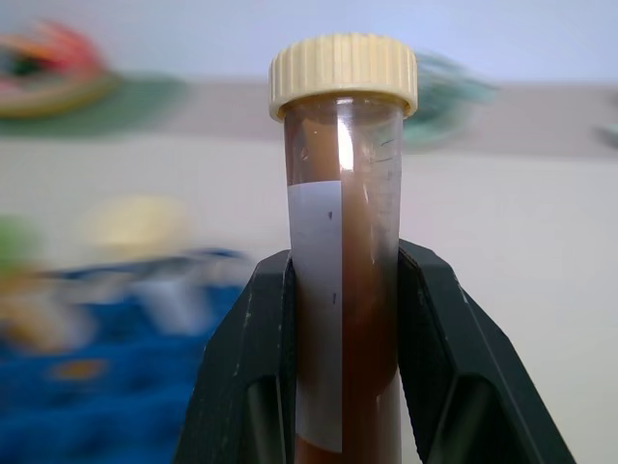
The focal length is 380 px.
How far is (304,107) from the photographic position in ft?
0.248

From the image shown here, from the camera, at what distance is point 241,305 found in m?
0.069

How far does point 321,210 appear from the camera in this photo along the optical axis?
0.250ft

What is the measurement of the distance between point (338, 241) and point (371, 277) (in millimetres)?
10

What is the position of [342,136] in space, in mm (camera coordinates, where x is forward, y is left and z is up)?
(73, -7, 18)

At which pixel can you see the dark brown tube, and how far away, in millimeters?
(345, 290), 76 millimeters

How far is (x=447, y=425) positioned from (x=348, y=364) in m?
0.022

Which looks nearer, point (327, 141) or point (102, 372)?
point (327, 141)

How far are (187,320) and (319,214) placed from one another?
150 mm

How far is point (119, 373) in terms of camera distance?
187mm

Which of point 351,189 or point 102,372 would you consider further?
point 102,372

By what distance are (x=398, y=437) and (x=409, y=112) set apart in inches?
2.93

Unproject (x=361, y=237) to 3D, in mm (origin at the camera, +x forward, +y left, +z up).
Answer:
(75, -11, -1)

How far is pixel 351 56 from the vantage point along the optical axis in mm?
71

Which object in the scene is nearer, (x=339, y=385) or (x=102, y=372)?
(x=339, y=385)

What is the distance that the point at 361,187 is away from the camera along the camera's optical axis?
75 mm

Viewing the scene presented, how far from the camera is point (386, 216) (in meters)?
0.078

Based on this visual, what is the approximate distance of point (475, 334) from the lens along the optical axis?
0.204 feet
